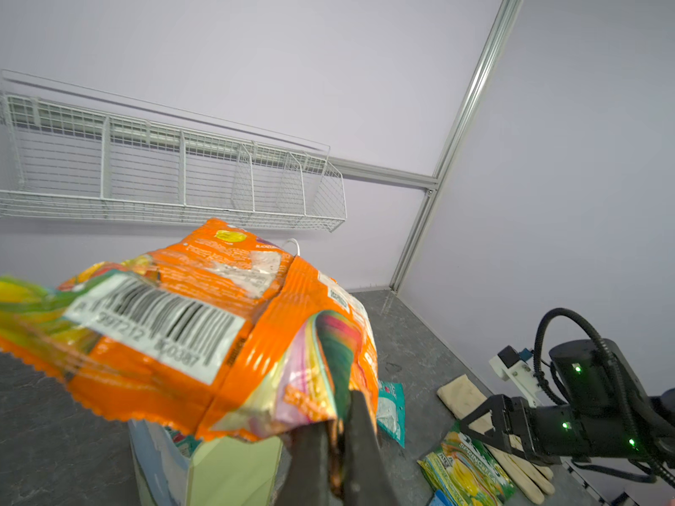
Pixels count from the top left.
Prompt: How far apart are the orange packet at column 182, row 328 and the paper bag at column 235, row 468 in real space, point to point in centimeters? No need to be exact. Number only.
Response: 26

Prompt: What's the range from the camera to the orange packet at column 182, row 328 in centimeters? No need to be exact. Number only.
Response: 7

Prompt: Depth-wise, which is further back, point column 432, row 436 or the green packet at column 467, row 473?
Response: point column 432, row 436

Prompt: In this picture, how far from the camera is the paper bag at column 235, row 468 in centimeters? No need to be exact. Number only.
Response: 27

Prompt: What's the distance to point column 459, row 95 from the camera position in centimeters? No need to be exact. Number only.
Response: 85

